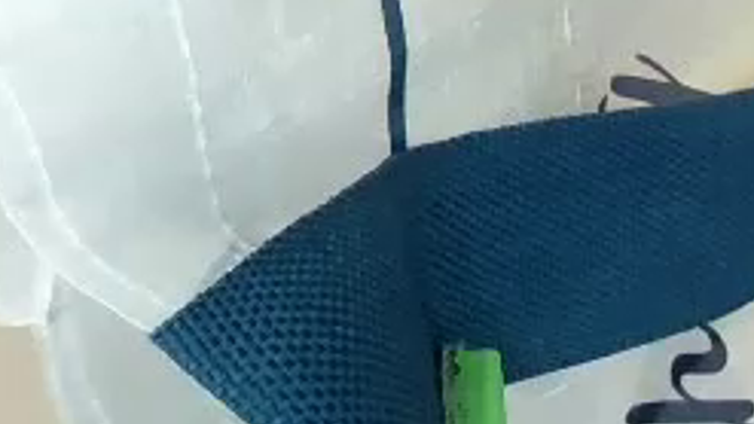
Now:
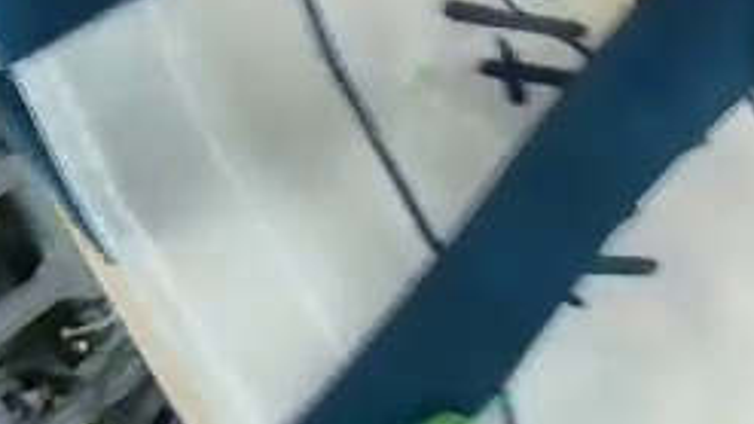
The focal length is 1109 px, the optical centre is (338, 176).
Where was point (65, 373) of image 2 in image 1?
out of view
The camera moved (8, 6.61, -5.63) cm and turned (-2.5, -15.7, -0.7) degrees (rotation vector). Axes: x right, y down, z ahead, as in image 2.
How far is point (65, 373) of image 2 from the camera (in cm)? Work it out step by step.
Match in image 1: out of view, so can't triangulate
Estimated depth ~ 260.9 cm
